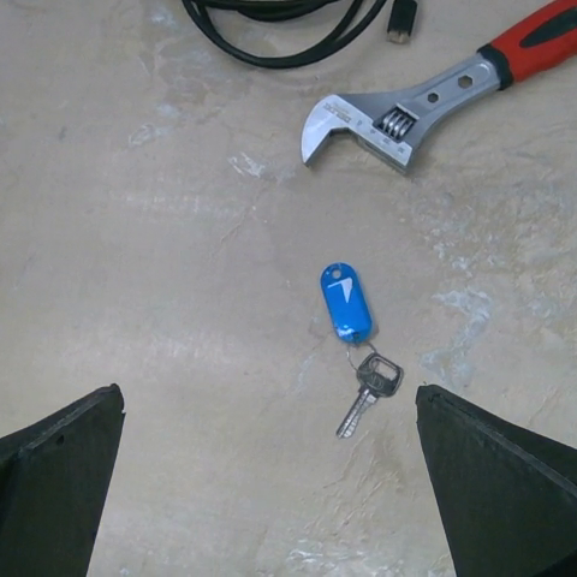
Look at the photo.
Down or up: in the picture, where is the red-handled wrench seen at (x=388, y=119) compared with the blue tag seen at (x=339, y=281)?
up
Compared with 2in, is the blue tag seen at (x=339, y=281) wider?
no
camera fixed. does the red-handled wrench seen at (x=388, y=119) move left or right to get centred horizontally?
left
